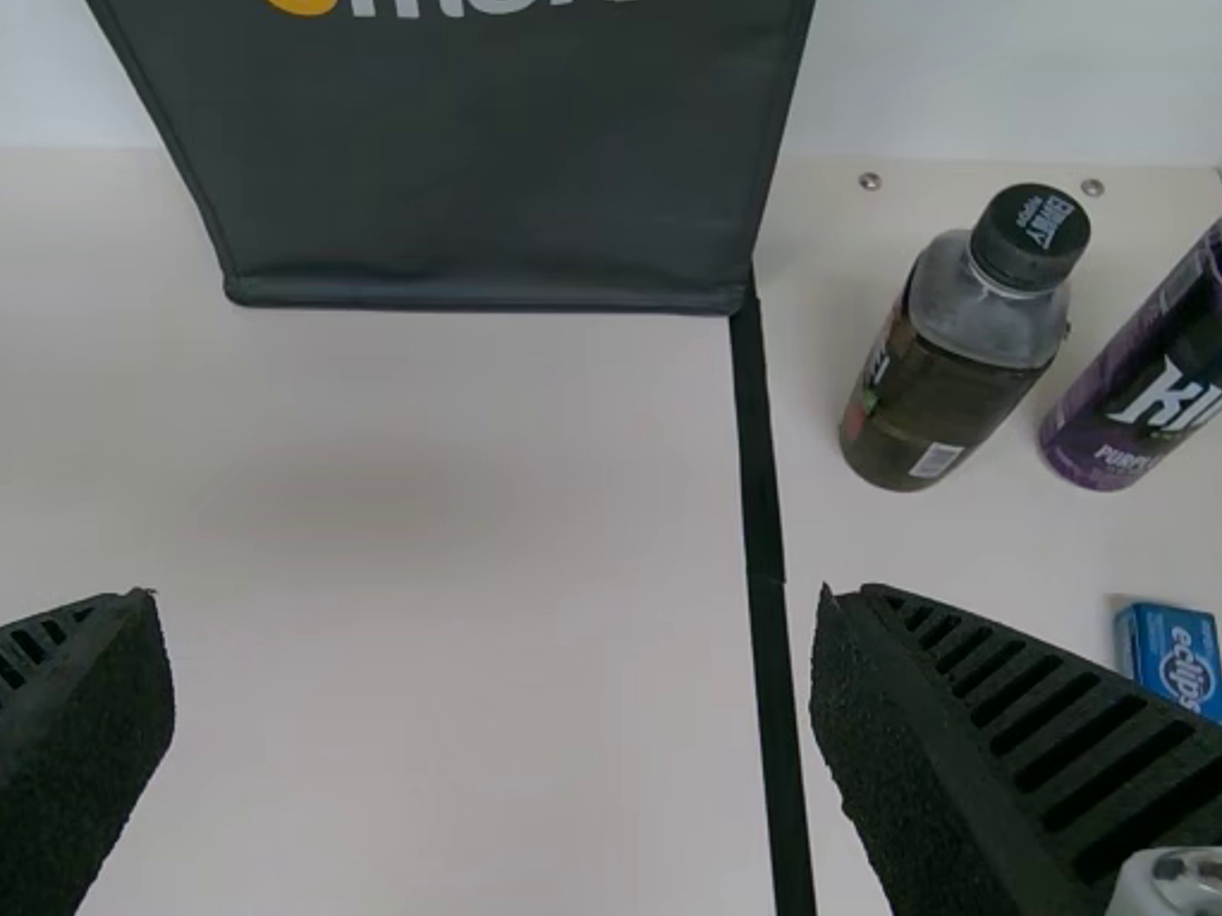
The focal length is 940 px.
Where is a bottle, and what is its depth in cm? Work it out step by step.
Location: (974, 328)
Endpoints: (897, 304), (1041, 374)
Size in the image = √((1041 − 897)² + (374 − 304)²) = 160 px
Physical size ≈ 6.6 cm
Depth = focal length × physical size / size in the image = 940 × 6.6 / 160 = 38.8 cm
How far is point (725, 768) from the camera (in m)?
0.43
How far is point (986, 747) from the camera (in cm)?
8.2
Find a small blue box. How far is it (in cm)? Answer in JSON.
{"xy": [1165, 644], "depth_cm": 43.9}
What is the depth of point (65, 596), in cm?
46.8
